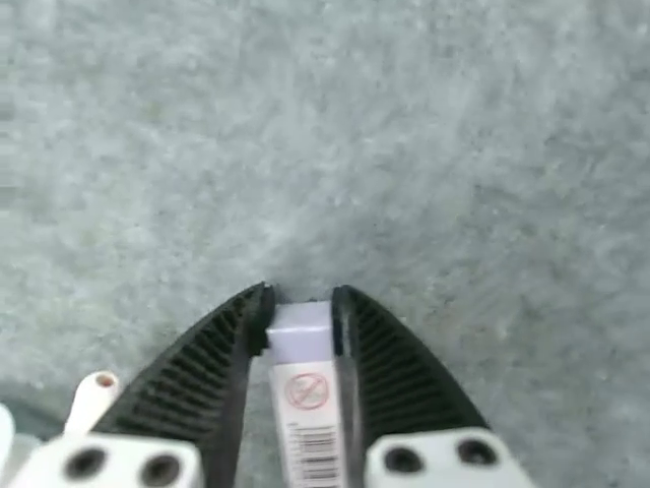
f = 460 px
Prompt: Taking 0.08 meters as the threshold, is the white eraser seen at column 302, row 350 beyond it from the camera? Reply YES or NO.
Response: YES

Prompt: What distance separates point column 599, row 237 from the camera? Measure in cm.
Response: I'd estimate 10.4 centimeters.

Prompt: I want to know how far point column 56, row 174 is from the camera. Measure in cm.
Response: Close to 11.1 centimeters.

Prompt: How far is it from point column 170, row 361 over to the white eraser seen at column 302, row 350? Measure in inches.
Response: I'd say 1.1 inches.

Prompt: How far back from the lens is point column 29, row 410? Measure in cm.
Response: Around 13.4 centimeters.

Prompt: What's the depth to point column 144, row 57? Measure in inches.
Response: I'd say 4.0 inches.

